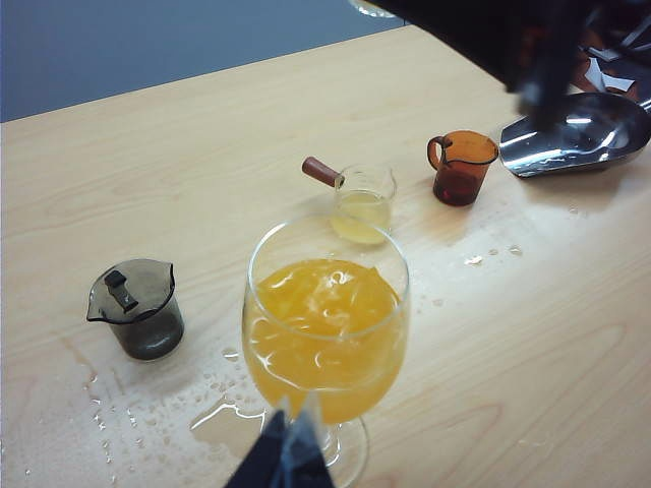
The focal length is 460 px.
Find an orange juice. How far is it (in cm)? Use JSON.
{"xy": [329, 336], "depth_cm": 19.2}
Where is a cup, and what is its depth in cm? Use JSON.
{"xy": [469, 151], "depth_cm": 48.5}
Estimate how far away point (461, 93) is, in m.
0.670
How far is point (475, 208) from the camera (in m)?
0.507
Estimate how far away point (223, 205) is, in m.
0.493
